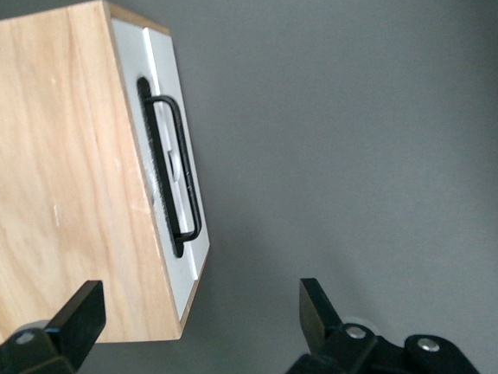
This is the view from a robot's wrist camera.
* **gripper tip distance to the black handle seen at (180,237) (cm):** 22.8
